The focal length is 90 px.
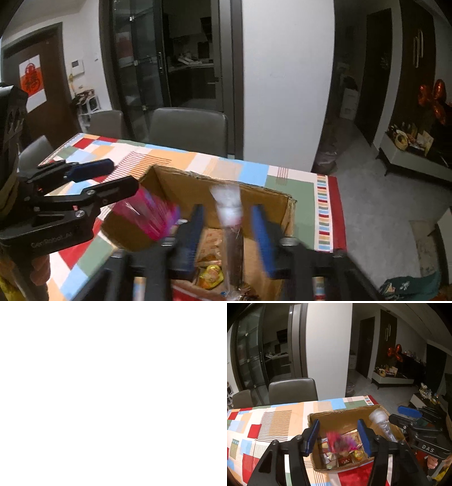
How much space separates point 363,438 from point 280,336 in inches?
148.66

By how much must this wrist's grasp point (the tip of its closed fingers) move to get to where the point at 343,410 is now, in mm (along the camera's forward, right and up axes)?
(116, 14, 2)

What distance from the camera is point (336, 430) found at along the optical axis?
0.299 m

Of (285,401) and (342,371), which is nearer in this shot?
(285,401)

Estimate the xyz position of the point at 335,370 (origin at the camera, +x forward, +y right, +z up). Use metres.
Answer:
(1.240, -0.041, 0.416)

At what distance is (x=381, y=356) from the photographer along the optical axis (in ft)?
6.596

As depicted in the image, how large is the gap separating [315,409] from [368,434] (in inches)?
15.97

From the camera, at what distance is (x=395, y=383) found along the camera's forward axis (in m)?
2.206

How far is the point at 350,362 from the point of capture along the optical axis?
10.578 ft

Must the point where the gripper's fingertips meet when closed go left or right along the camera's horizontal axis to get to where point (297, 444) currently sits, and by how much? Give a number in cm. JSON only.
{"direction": "left", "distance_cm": 3.9}

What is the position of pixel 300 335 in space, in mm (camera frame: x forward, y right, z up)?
(803, -491, 810)

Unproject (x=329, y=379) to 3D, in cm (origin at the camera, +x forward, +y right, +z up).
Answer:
(130.0, -13.9, 29.5)

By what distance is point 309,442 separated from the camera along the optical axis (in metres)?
0.077

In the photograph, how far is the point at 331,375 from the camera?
4.183 feet

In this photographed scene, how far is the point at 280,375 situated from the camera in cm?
262.4

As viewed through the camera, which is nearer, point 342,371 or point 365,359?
point 342,371

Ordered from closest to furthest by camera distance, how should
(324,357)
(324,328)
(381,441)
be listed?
(381,441) → (324,328) → (324,357)

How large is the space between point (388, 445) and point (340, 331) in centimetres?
124.9

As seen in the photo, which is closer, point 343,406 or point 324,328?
point 343,406

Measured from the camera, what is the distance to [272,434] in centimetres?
29.5

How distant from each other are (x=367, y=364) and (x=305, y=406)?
2647 mm

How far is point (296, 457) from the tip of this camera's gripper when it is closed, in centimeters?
8.6

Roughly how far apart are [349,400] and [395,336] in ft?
8.632

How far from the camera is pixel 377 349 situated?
188.6cm

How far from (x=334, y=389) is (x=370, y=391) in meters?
1.093

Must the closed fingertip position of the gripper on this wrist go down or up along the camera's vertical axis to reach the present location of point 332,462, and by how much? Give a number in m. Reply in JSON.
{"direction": "down", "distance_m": 0.176}

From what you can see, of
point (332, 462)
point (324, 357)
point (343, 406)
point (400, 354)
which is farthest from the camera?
point (400, 354)
